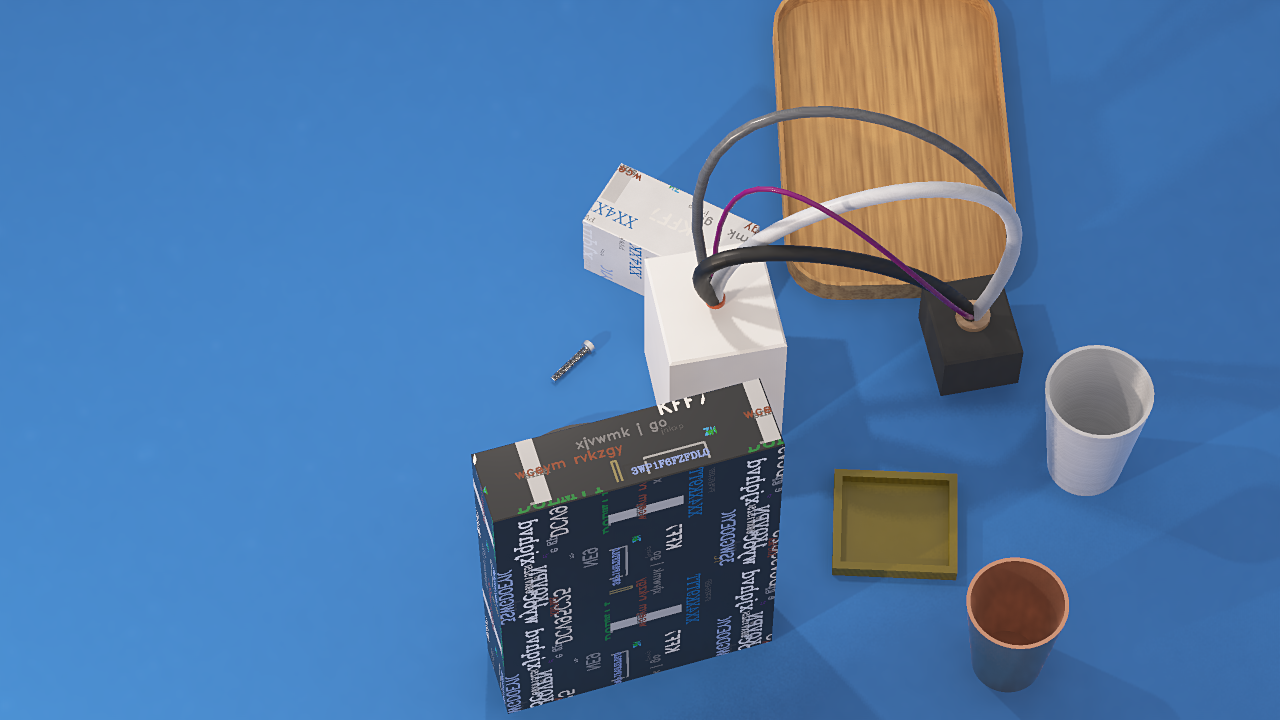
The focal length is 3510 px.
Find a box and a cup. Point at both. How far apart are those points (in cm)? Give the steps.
Box: pixel (630, 544), depth ≈ 248.4 cm
Cup: pixel (1014, 621), depth ≈ 267.5 cm
Gap in the image plane ≈ 30.0 cm
Depth gap = 267.5 − 248.4 = 19.1 cm
Total distance = √(gap in the image plane² + depth gap²) = √(30.0² + 19.1²) = 35.6 cm
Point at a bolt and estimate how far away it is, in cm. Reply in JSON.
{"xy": [574, 360], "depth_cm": 280.9}
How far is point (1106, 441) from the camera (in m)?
2.656
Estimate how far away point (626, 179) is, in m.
2.822
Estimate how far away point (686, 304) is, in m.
2.679
